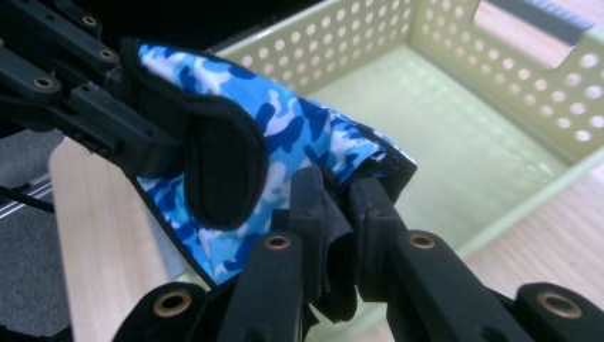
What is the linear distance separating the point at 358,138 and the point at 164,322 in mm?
66

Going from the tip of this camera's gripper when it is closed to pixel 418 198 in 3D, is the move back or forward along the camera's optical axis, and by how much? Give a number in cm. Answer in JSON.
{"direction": "forward", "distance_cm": 12.9}

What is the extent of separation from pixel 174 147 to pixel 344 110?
0.208 m

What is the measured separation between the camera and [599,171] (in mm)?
232

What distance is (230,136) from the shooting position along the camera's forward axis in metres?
0.099

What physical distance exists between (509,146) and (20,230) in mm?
1382

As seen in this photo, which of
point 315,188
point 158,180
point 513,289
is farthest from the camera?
point 513,289

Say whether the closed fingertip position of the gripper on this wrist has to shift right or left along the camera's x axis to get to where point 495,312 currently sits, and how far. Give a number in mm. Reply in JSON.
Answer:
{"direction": "right", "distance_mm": 20}

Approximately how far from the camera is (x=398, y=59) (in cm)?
31.6

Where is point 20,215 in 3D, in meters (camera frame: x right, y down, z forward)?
(-0.972, 0.156, 1.066)

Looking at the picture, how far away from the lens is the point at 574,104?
8.81 inches

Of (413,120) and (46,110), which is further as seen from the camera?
(413,120)

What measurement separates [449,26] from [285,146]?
258 millimetres

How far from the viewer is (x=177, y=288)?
0.057 metres

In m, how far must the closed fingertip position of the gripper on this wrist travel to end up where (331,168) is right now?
0.021

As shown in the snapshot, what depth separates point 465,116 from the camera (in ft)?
0.893

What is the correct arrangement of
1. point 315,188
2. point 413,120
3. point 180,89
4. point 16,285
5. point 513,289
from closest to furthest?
point 315,188, point 180,89, point 513,289, point 413,120, point 16,285

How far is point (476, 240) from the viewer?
143 millimetres

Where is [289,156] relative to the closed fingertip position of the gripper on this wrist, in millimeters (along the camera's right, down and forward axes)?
(-12, -11, -16)

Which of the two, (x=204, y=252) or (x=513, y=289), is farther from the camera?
(x=513, y=289)

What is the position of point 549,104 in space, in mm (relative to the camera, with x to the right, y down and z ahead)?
(192, -51, 237)

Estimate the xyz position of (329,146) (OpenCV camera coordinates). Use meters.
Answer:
(0.009, -0.007, 0.094)

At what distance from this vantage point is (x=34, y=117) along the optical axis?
0.108 meters

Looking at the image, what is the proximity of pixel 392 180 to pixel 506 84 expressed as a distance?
23.0 cm

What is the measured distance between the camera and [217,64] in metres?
0.102

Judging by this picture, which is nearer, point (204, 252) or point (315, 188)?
point (315, 188)

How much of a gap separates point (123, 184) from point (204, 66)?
9.23 inches
